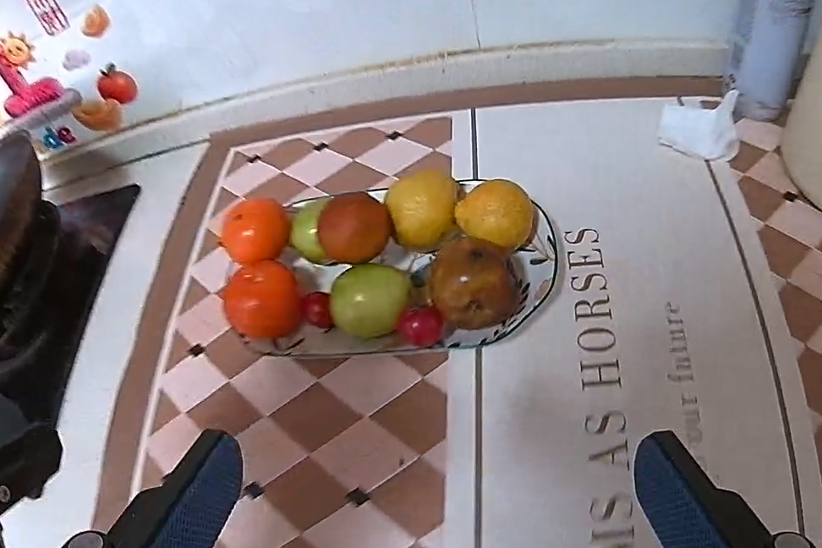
Which horizontal direction must the crumpled white tissue itself travel to be centred in the picture? Left
As seen in the frame, should the brown pear be carried up or down to reach the crumpled white tissue? Up
Considering only width, is the brown pear too wide to pass between fingers opened to 3.1 cm? Yes
If the crumpled white tissue were picked up and set down at the brown pear, which way would it have moved across the image: left or right? Left
